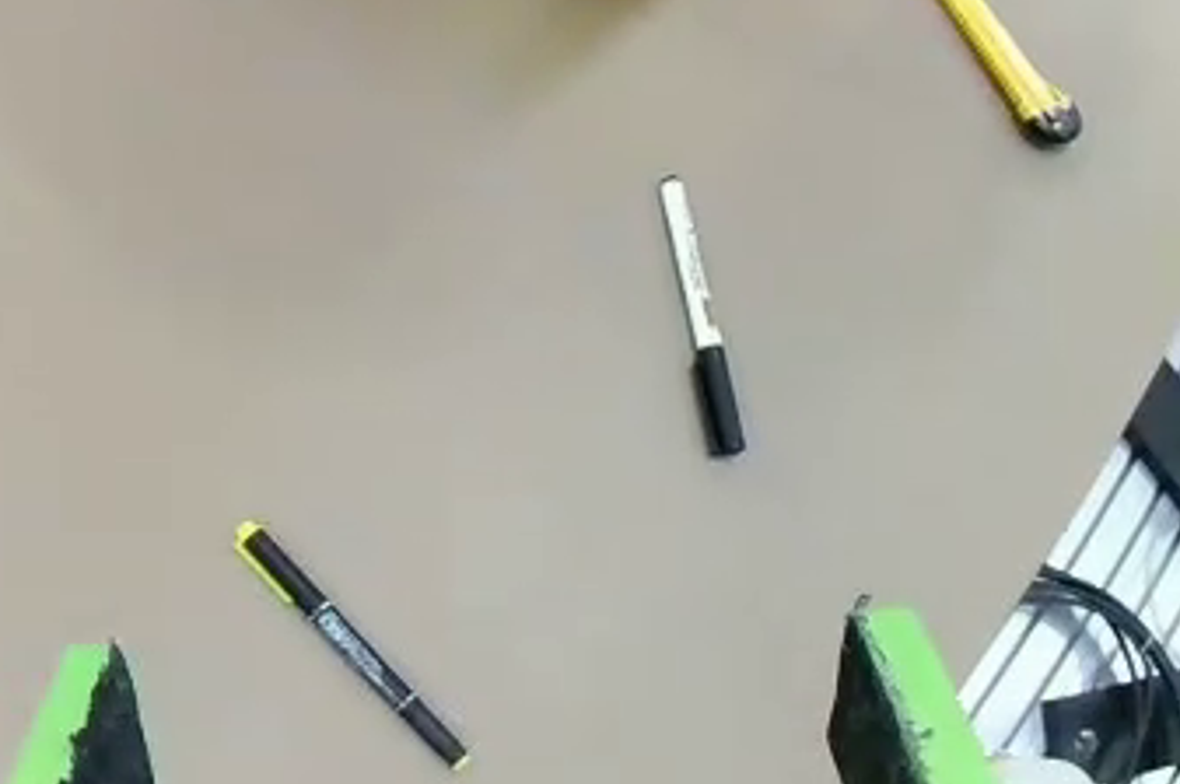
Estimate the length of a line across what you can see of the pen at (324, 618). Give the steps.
Actual size ~ 13.1 cm
Opposite edges: (243, 530), (460, 764)
Apparent size = sqrt((460 - 243)**2 + (764 - 530)**2) = 319 px
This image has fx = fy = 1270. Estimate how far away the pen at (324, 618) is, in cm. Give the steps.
Distance from the camera = focal length * actual size / apparent size = 1270 * 13.1 / 319 = 52.2 cm
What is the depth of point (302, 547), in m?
0.52
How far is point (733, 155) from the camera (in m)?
0.62
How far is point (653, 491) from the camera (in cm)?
54.6
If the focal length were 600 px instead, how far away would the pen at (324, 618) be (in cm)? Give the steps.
Distance from the camera = focal length * actual size / apparent size = 600 * 13.1 / 319 = 24.6 cm
